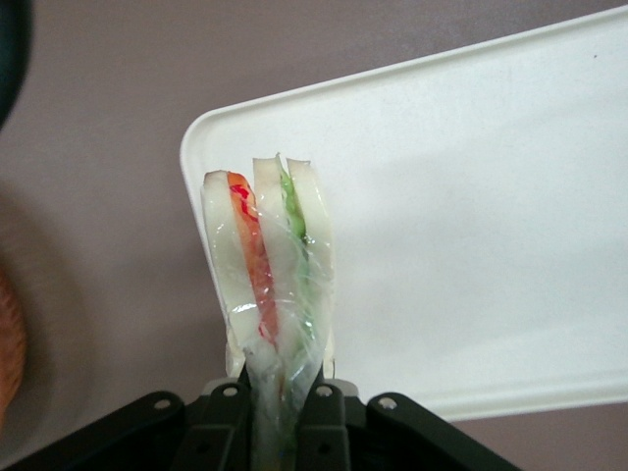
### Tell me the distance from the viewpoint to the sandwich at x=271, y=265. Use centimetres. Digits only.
13.8

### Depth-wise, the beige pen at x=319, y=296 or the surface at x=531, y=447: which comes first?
Beige pen not found.

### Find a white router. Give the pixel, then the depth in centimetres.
Not found.

